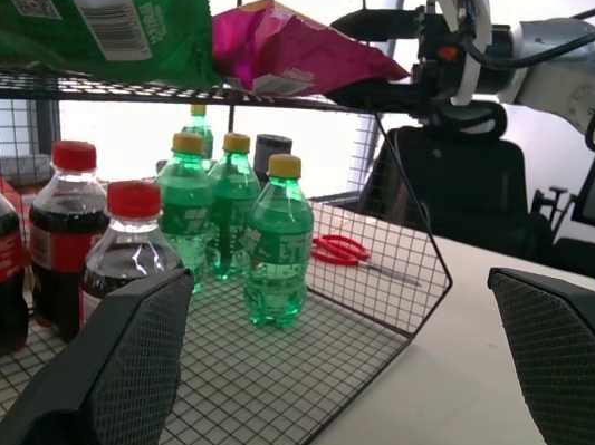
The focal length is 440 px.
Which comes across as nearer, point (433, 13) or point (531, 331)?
point (531, 331)

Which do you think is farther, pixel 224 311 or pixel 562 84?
pixel 224 311

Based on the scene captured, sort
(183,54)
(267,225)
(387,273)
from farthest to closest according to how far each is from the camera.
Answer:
1. (387,273)
2. (267,225)
3. (183,54)

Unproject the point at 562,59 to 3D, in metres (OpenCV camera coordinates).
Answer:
(0.193, -0.119, 0.320)

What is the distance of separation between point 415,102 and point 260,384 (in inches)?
9.84

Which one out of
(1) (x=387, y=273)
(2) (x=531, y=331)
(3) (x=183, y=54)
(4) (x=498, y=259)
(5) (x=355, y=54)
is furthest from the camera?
(4) (x=498, y=259)

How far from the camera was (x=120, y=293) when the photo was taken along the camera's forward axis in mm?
79

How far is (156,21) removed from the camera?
0.633 ft

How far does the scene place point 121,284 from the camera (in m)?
0.248

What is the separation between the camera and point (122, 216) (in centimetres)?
24.9

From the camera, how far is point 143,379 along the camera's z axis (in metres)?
0.071

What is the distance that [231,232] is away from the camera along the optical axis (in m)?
0.469

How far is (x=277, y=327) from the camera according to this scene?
1.377 feet

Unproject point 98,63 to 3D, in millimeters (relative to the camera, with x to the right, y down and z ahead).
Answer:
(-93, -75, 207)

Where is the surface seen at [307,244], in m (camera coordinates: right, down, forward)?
(0.009, 0.021, 0.400)

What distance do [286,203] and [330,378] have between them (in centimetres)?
15.4

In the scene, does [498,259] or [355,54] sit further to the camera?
[498,259]

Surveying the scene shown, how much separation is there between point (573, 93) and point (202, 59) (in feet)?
0.900

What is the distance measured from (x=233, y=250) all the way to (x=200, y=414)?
8.10 inches

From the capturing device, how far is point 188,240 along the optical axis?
0.420 m

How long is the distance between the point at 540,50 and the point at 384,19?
0.403 feet

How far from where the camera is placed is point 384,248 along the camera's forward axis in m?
0.688

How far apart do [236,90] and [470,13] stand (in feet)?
0.554
